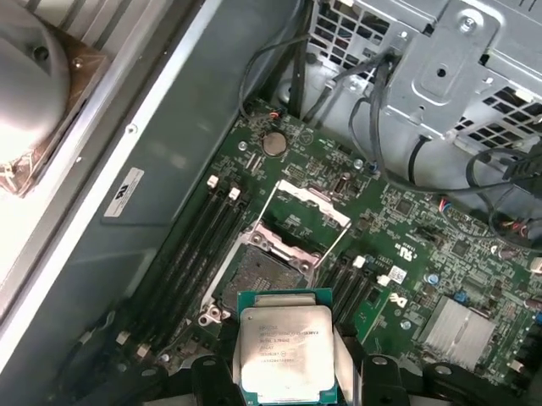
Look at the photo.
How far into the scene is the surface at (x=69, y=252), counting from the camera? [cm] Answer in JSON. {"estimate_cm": 14.2}
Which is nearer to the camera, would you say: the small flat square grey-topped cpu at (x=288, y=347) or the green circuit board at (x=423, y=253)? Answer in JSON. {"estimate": "small flat square grey-topped cpu"}
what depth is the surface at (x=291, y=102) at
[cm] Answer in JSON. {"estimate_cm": 30.2}
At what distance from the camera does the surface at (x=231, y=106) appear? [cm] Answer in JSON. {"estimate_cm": 27.3}
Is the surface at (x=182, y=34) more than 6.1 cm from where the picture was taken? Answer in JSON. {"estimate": true}
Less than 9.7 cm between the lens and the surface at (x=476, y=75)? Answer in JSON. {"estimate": false}
